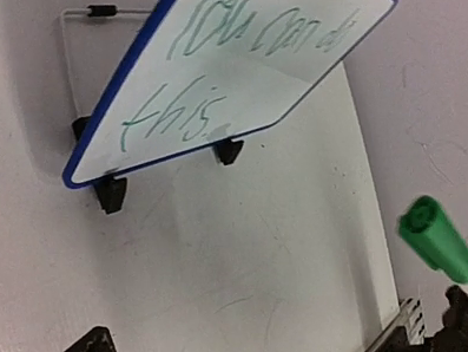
Q1. At which pixel can you see the green cap, and how far away, in meters?
A1. column 439, row 239, 0.10 meters

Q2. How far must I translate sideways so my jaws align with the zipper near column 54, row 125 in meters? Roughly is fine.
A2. I don't see the zipper anywhere in the frame.

